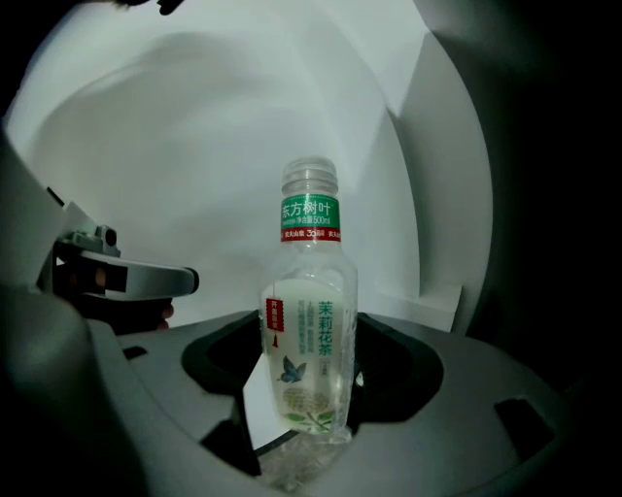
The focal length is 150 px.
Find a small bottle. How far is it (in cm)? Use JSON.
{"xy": [307, 299], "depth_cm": 6.6}
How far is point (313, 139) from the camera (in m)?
0.300
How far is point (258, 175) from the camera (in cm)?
24.0
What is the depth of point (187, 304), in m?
0.186
